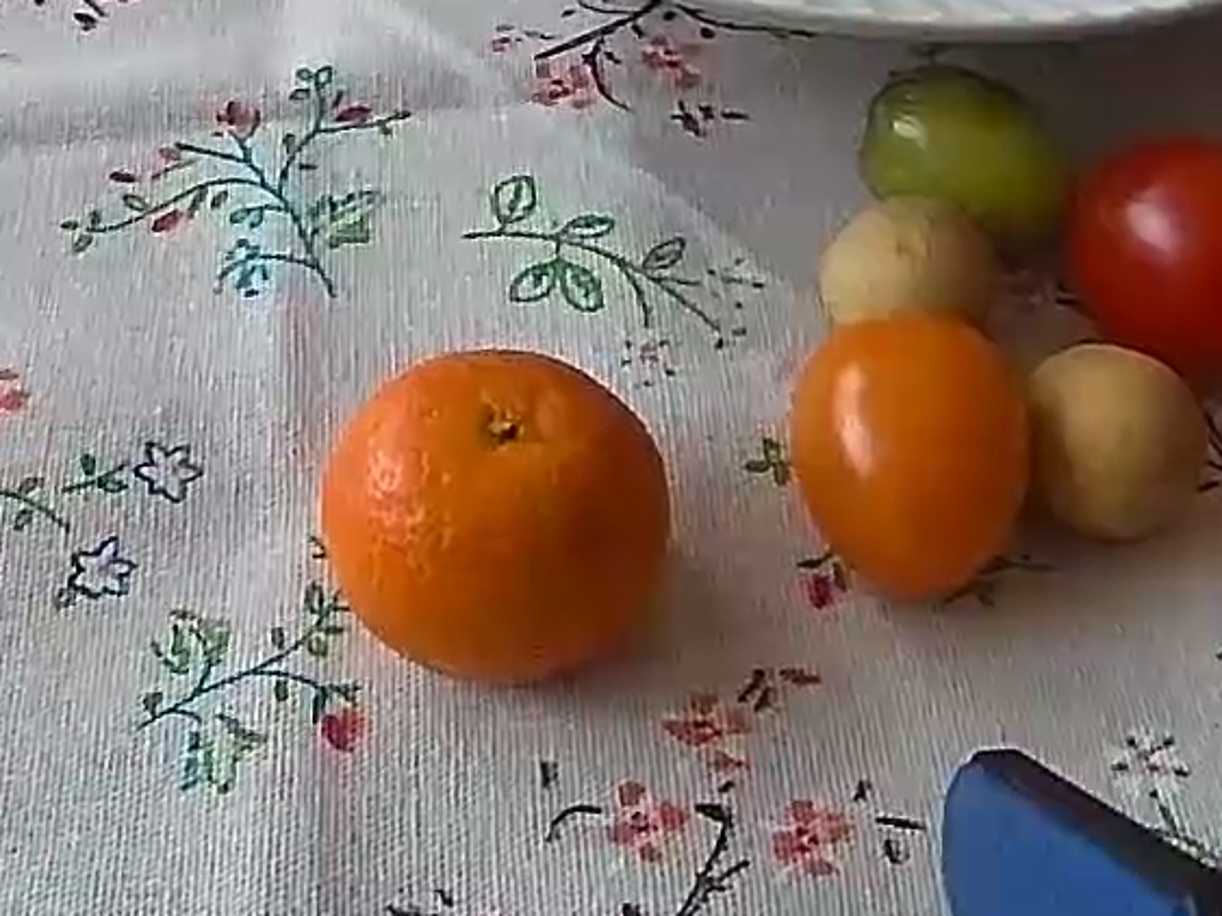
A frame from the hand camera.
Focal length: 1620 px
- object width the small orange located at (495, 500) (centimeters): 4.2
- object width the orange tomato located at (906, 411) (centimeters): 3.0
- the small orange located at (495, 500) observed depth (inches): 7.2
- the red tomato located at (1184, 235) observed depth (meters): 0.210
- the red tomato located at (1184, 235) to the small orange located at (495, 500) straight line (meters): 0.107
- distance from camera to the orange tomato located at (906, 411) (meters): 0.198
